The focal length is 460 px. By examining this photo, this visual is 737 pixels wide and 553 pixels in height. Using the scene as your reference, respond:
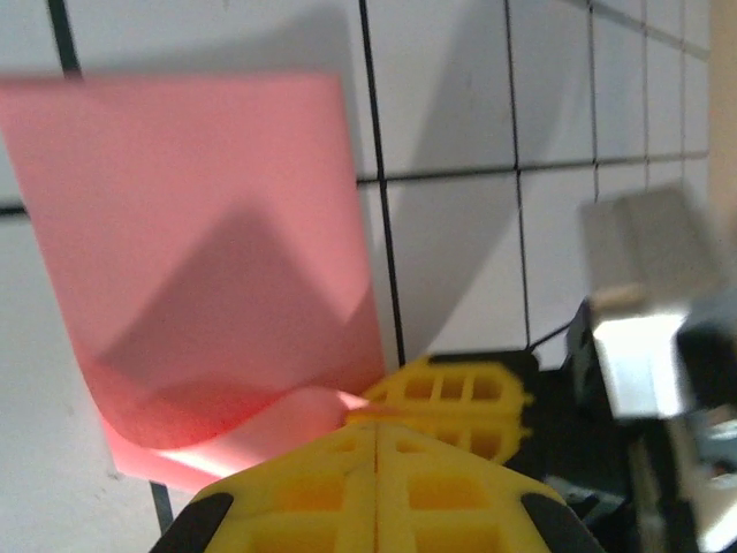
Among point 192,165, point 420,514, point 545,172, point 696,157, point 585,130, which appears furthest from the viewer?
point 696,157

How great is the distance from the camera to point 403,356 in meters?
0.19

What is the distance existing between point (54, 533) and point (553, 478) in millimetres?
129

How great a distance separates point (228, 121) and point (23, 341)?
7.9cm

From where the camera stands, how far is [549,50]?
0.850ft

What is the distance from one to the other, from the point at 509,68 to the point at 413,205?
0.339 feet

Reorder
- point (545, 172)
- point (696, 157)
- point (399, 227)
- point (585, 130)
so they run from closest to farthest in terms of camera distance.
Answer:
point (399, 227) → point (545, 172) → point (585, 130) → point (696, 157)

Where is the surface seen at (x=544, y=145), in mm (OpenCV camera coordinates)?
(102, -76, 259)

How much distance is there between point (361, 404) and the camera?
0.16 m

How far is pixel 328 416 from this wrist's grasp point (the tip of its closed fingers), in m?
0.07

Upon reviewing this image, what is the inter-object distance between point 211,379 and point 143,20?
101mm

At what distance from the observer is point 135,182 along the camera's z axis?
0.12 m

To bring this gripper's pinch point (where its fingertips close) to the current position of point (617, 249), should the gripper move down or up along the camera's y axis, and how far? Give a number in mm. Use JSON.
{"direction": "up", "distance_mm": 41}

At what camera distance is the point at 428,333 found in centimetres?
20.1

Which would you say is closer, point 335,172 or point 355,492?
point 355,492

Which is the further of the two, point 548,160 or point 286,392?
point 548,160

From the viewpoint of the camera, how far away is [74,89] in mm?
110

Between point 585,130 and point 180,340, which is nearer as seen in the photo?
point 180,340

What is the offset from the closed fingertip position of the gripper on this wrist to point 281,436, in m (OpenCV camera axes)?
(-0.029, 0.017, 0.054)

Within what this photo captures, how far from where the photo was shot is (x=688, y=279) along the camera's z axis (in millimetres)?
85

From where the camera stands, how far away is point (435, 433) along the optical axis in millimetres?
144

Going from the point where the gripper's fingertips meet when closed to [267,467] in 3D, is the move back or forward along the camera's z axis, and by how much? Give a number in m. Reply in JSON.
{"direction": "back", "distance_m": 0.022}

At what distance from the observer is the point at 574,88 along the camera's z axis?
281 millimetres

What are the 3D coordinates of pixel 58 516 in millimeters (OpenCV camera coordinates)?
(-76, 59, 112)

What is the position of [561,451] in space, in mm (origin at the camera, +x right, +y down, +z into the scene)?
(56, 49, 129)

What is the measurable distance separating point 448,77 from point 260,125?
10.0 cm

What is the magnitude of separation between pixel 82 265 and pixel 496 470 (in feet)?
0.35
